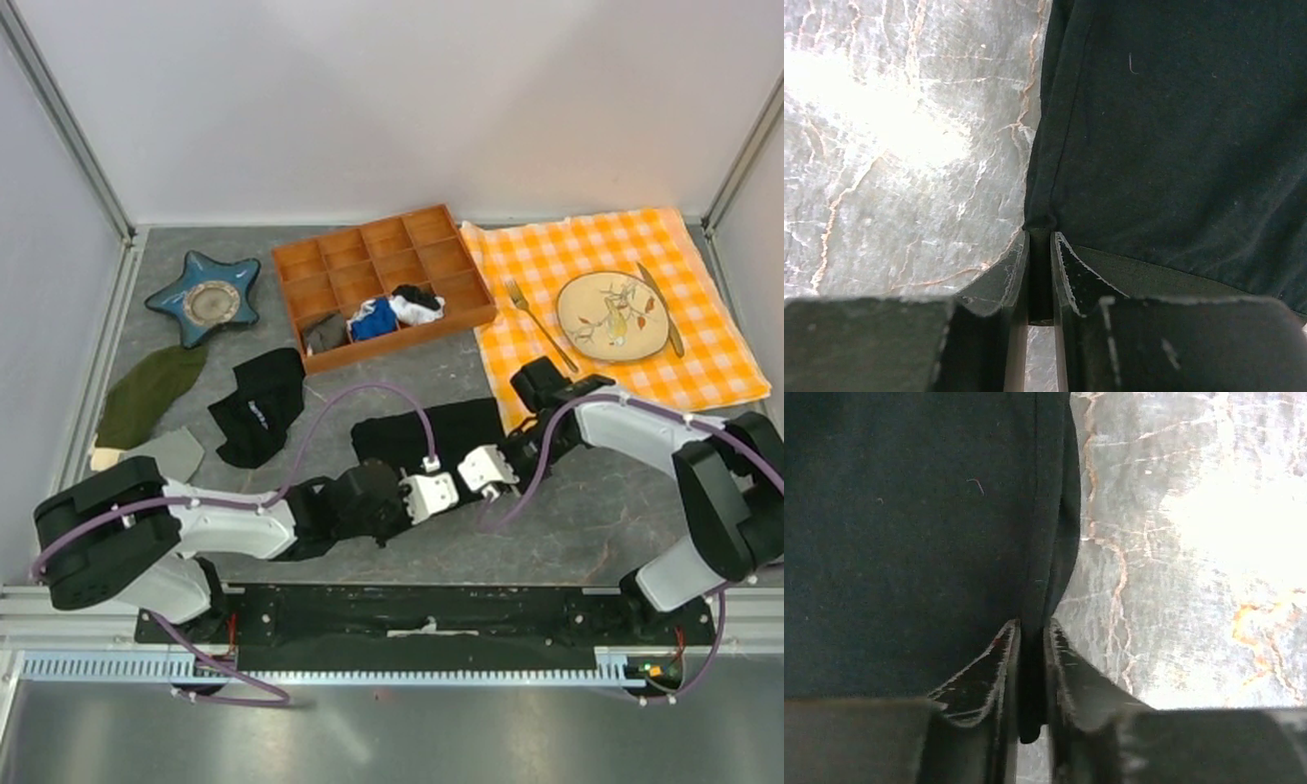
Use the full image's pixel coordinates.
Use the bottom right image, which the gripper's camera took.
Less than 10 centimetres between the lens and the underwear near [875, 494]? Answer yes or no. no
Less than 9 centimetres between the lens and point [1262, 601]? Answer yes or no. no
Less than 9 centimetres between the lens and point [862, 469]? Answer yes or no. no
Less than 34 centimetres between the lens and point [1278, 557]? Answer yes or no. yes
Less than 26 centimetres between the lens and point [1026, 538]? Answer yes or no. yes
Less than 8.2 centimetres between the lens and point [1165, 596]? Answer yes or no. no
